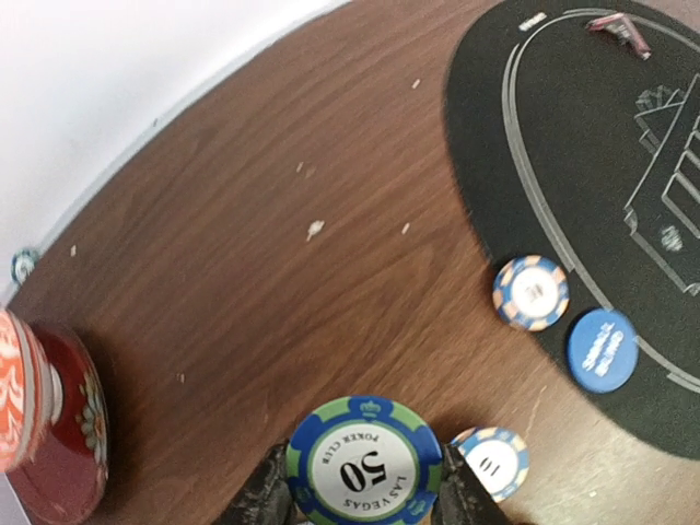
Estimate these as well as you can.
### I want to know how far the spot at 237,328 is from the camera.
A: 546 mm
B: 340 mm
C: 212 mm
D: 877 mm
C

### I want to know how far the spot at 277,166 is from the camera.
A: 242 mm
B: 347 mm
A

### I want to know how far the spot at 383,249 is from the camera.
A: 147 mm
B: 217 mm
B

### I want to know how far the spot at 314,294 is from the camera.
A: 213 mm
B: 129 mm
A

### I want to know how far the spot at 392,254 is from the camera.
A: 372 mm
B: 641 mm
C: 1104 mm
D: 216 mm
D

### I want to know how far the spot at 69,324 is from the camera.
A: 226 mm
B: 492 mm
A

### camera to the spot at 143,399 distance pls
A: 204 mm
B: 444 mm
A

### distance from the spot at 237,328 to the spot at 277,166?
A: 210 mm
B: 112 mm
B

